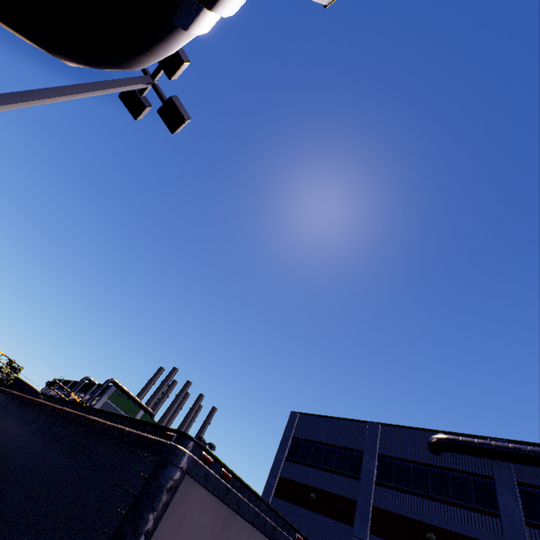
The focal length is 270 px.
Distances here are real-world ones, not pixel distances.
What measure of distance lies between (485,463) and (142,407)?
59.1 metres

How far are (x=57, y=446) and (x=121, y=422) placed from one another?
1022 millimetres

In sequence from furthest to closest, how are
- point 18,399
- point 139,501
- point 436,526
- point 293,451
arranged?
point 293,451, point 436,526, point 18,399, point 139,501

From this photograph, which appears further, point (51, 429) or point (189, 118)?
point (189, 118)

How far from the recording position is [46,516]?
2387 mm

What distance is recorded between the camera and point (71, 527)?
2135mm

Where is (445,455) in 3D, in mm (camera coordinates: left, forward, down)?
(-11956, 18438, 12647)

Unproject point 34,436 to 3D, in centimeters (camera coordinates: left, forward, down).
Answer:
(339, 388, 239)

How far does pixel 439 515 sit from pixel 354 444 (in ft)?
21.8

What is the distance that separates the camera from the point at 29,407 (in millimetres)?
4988

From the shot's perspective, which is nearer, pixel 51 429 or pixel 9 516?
pixel 9 516

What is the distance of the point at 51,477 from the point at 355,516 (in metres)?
22.5

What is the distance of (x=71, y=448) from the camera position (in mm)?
3090

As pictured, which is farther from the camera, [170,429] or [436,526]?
[436,526]

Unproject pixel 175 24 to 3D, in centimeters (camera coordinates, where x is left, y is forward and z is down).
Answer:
(74, 213, -194)

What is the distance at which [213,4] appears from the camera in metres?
2.00

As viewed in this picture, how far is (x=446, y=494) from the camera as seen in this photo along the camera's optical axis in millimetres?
16953

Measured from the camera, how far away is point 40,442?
143 inches

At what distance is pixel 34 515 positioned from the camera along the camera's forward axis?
8.16 ft

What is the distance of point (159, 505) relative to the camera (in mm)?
1995

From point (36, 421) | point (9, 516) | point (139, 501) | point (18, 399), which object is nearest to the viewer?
point (139, 501)

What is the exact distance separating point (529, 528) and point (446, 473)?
4073mm

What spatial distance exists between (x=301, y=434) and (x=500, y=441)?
1486cm
